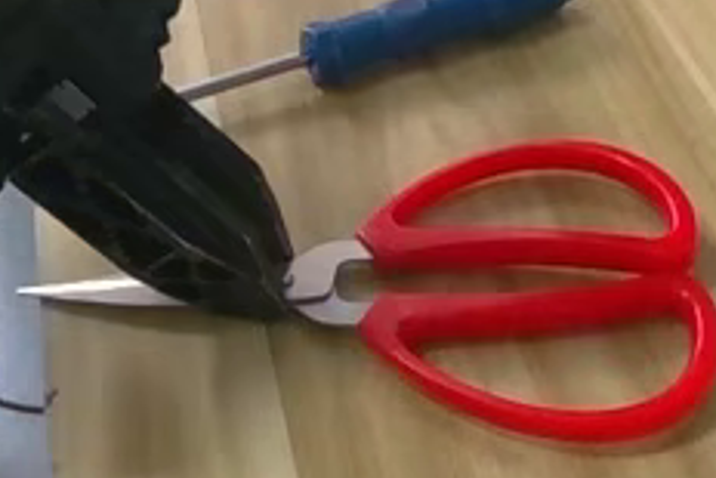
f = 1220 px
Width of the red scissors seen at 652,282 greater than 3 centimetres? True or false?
True
